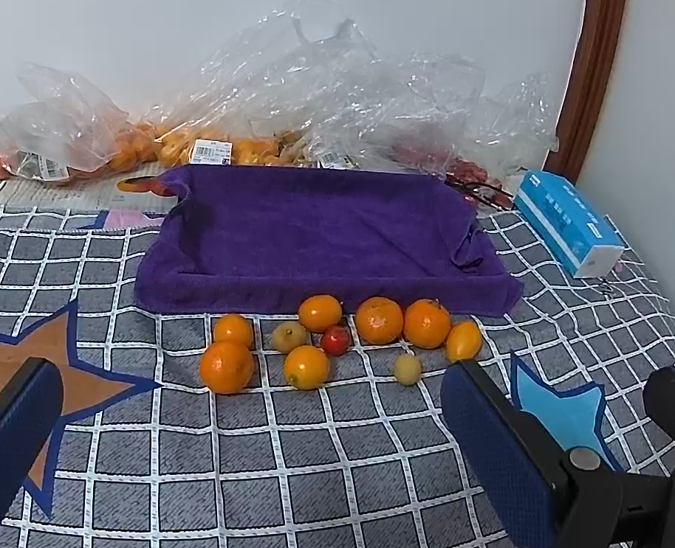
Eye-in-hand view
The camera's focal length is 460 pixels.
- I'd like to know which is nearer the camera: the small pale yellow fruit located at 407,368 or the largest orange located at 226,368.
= largest orange
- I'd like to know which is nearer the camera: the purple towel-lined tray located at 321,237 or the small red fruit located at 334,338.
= small red fruit
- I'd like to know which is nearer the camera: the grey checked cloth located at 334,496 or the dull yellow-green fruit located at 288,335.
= grey checked cloth
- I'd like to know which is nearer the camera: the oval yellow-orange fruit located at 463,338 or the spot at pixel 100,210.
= oval yellow-orange fruit located at 463,338
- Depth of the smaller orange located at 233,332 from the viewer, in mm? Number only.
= 345
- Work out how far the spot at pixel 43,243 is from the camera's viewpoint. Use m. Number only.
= 0.402
